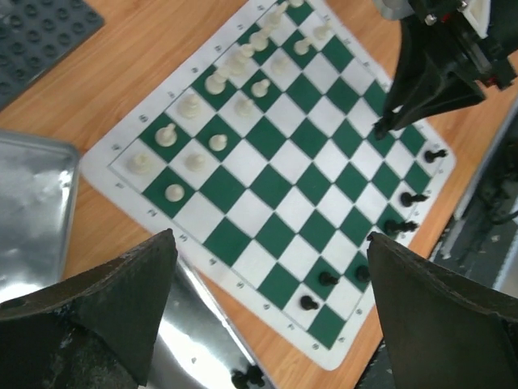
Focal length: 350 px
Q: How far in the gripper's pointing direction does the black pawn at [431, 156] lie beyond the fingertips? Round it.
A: 25 cm
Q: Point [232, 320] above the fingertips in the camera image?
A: no
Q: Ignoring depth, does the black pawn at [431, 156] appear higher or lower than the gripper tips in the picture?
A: higher
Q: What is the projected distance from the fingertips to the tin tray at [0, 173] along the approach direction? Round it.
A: 11 cm
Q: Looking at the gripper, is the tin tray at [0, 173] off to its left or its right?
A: left
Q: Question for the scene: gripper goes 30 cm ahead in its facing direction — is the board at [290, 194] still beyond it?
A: no
